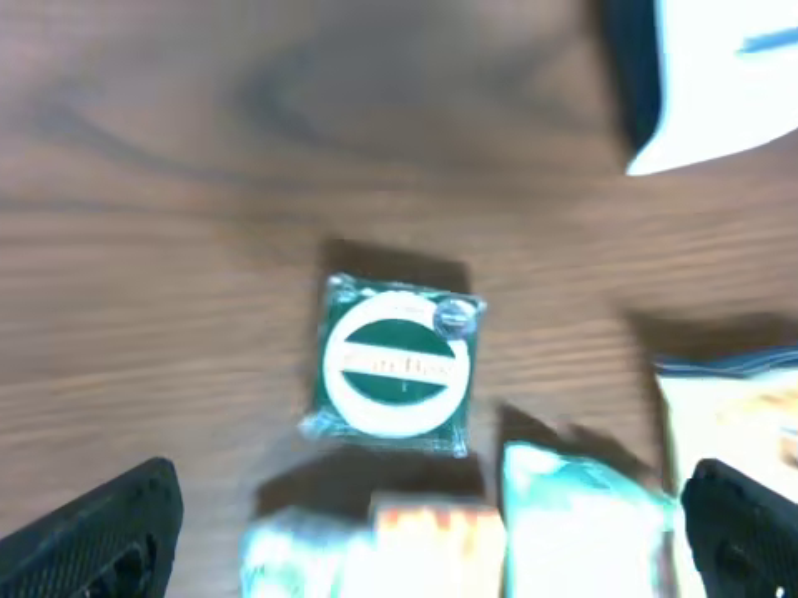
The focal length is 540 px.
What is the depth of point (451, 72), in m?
0.248
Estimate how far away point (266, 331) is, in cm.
23.1
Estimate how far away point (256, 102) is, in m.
0.236
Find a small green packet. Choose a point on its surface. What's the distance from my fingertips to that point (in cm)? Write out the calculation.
Where the fingertips would meet: pixel (422, 490), depth ≈ 9.5 cm
Small green packet: pixel (396, 356), depth ≈ 21.4 cm
Forward = object depth − fingertip depth = 21.4 − 9.5 = 11.9 cm
Right of the fingertips ≈ -1.1 cm
Down from the fingertips ≈ -1.1 cm
Distance = √(forward² + right² + down²) = √(11.9² + (-1.1)² + (-1.1)²) = 12.0 cm
